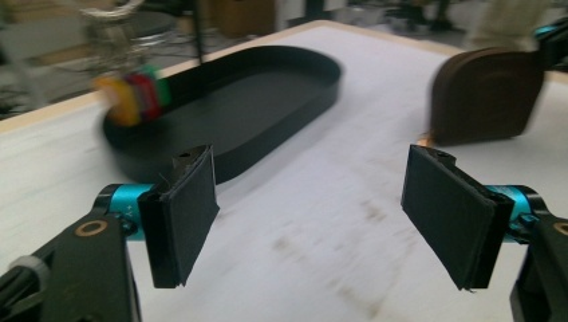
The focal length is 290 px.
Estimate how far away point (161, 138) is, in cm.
28.7
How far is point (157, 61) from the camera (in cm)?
202.3
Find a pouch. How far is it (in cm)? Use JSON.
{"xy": [485, 94], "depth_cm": 26.8}
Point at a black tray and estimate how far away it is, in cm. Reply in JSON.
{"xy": [268, 99], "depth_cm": 35.6}
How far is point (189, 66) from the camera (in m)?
0.47
